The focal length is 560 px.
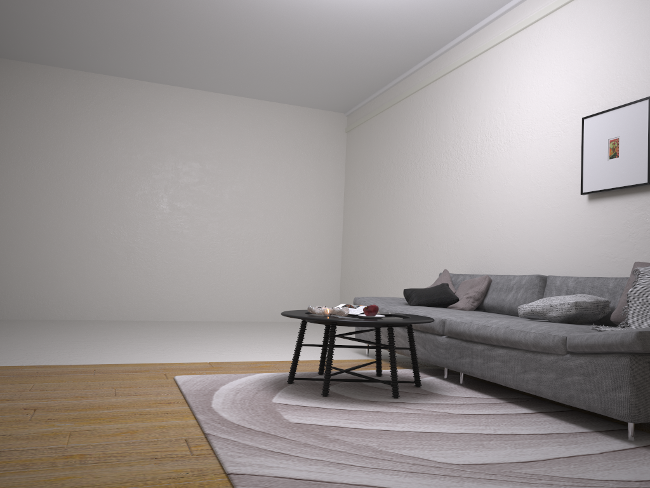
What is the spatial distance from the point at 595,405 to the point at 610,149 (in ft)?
6.80

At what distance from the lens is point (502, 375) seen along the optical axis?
3143mm

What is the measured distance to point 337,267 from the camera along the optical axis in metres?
8.56

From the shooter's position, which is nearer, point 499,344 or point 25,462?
point 25,462

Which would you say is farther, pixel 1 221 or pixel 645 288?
pixel 1 221

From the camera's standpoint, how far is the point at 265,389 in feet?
10.5

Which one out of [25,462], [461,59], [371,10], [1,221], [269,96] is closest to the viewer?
[25,462]

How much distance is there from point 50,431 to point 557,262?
142 inches

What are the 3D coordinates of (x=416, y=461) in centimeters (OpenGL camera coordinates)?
(25, -79, -205)

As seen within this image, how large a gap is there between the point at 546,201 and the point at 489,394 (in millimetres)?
1884

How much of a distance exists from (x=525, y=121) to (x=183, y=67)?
435cm

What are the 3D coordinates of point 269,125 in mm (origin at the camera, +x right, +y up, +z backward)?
(-1144, 1744, -8240)

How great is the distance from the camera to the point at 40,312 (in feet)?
23.0

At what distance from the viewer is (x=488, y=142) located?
532 cm

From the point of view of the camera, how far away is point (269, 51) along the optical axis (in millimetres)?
6398

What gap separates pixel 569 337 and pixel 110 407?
2.23 m

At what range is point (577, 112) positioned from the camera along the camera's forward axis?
4.29m

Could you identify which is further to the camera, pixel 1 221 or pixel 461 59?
pixel 1 221

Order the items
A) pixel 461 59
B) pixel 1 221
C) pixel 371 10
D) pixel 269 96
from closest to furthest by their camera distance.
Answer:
pixel 371 10, pixel 461 59, pixel 1 221, pixel 269 96

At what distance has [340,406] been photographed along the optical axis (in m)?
2.86

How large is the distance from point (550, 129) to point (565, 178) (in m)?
0.46

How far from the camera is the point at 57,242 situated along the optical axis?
7.12 meters

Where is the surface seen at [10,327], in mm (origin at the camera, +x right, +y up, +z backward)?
(-3614, -888, -6030)
